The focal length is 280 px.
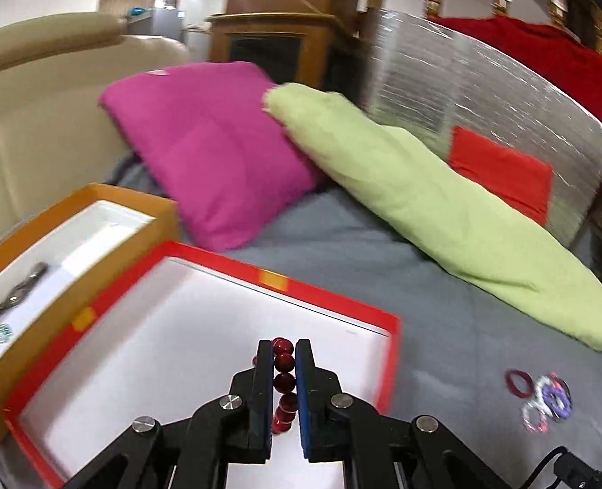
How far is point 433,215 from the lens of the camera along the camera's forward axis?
1.234 ft

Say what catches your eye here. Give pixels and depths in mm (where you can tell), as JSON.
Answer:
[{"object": "dark red bead bracelet", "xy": [283, 383]}, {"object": "orange-rimmed box", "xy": [53, 292]}, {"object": "red-rimmed box", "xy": [389, 351], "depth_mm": 222}]

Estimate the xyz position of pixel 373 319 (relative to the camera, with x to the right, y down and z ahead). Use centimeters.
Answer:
(6.9, 6.8, 24.7)

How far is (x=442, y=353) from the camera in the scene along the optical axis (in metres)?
0.26

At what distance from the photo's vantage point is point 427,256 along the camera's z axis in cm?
41.9

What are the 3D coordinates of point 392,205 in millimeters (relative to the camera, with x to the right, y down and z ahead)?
(134, -59, 391)

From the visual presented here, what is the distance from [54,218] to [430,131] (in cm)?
104.6

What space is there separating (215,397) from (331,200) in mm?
355

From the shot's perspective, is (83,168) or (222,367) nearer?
(222,367)

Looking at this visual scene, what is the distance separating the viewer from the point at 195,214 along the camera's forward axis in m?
0.33

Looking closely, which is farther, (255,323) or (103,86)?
(103,86)

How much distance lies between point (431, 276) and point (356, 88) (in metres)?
0.77

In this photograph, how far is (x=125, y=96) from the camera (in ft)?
1.14

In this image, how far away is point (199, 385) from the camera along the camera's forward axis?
18.8 centimetres

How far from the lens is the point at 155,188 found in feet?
1.31

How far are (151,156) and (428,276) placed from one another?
433 mm

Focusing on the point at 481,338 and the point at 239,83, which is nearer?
the point at 481,338

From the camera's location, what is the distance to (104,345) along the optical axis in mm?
196
